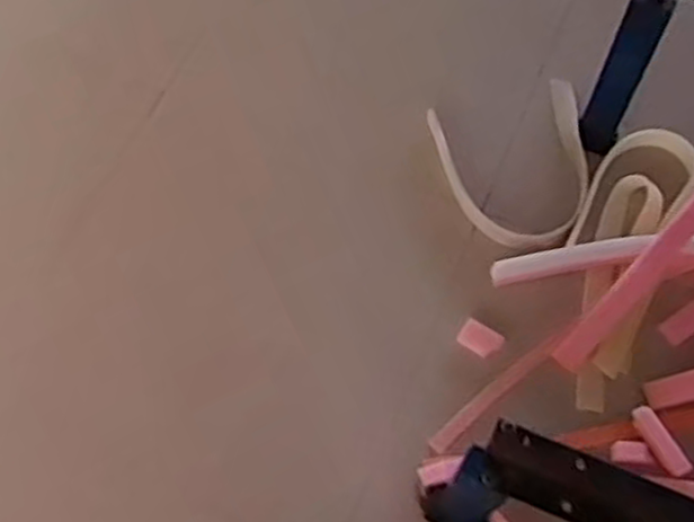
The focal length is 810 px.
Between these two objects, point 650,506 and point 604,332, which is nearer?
point 650,506

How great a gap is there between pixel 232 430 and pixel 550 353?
0.635 m

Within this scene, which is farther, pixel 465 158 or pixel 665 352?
pixel 465 158

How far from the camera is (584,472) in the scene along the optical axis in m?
1.042

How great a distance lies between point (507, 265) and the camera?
64.72 inches

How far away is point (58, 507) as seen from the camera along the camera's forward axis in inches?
59.18

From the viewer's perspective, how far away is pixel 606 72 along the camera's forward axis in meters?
1.632

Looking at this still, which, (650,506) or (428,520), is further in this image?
(428,520)

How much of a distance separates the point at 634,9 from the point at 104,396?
1225 mm

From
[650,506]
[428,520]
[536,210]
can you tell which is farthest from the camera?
[536,210]

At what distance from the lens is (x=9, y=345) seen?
1.603 m

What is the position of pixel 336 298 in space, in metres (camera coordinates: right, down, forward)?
(-0.021, 0.072, 1.588)

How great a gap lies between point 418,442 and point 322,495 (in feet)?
0.676

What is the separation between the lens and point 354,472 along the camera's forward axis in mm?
1536

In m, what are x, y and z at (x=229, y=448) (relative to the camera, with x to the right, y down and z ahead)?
(-0.227, 0.361, 1.571)

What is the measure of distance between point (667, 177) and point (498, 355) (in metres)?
0.601

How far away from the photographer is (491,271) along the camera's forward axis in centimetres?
165.7

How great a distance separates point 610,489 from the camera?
1025 mm

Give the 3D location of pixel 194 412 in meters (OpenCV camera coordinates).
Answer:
(-0.296, 0.293, 1.578)

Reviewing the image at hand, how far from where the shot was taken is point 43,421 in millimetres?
1542

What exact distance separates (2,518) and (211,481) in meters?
0.374

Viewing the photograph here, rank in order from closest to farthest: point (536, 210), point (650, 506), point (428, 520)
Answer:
point (650, 506) → point (428, 520) → point (536, 210)

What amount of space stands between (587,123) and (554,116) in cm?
10.2
